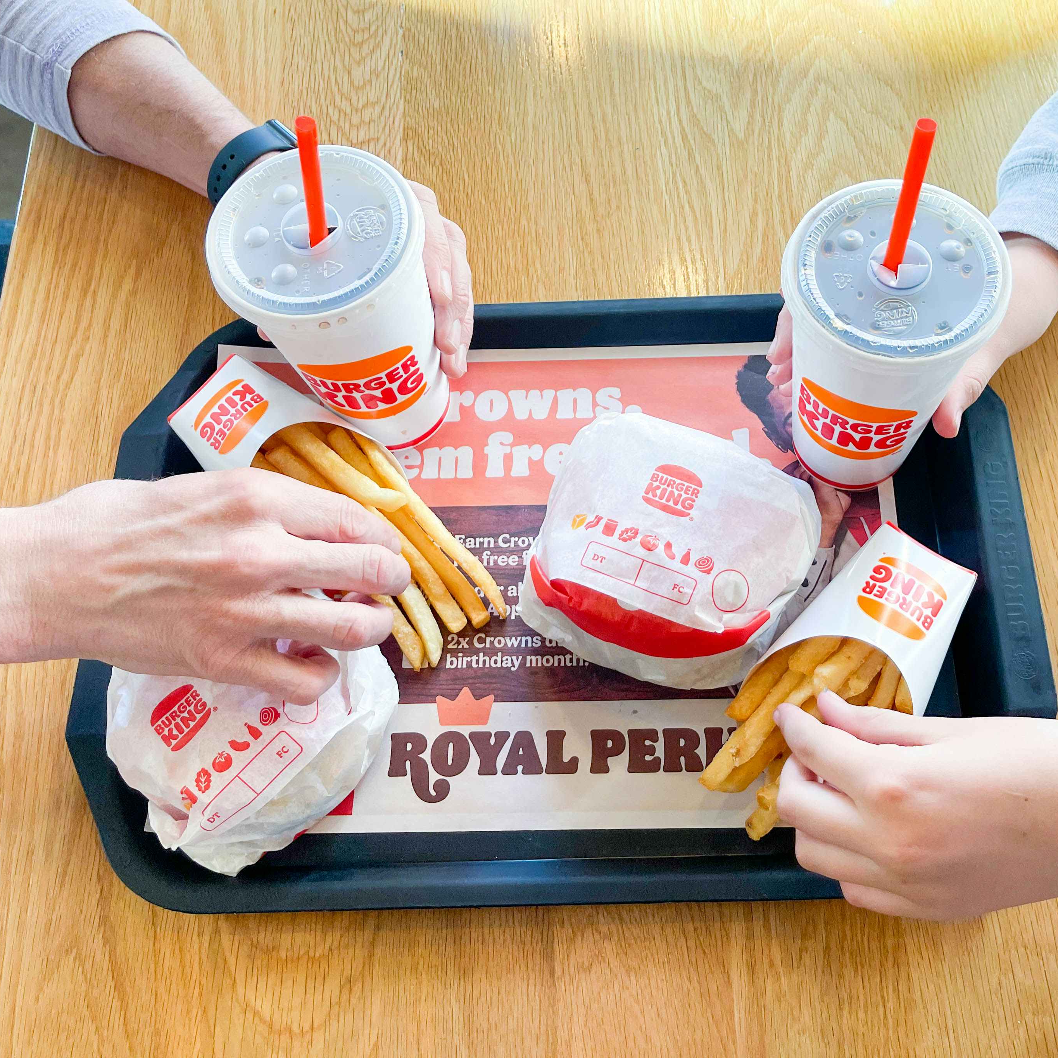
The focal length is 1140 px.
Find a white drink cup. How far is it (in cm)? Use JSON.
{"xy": [884, 325], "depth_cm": 47.5}
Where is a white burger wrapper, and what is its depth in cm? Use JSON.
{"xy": [668, 553], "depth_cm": 51.9}
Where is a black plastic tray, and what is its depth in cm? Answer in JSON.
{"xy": [618, 859], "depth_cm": 53.5}
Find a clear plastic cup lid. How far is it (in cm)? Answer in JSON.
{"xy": [921, 282], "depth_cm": 47.7}
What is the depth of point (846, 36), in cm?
67.9
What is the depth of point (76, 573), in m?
0.494
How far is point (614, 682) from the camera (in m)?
0.566
